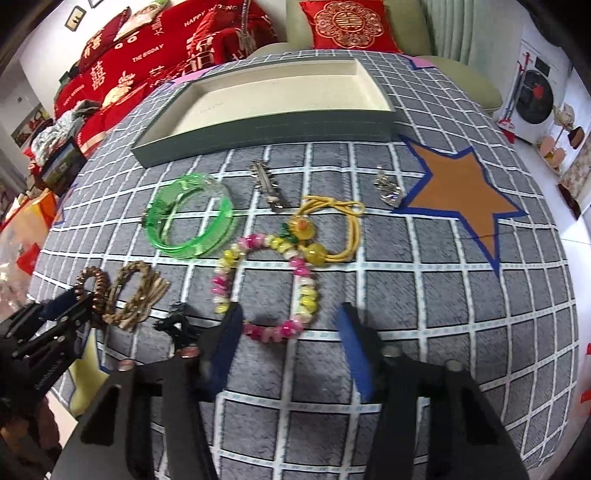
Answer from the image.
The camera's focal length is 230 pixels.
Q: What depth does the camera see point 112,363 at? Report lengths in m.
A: Close to 0.127 m.
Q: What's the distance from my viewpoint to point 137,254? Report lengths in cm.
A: 17.1 cm or so.
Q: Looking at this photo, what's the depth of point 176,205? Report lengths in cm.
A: It's roughly 18.8 cm from the lens.
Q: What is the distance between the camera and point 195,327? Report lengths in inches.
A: Maybe 5.3 in.
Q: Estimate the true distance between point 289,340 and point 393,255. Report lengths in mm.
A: Somewhere around 84 mm.
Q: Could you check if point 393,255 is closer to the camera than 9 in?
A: Yes.
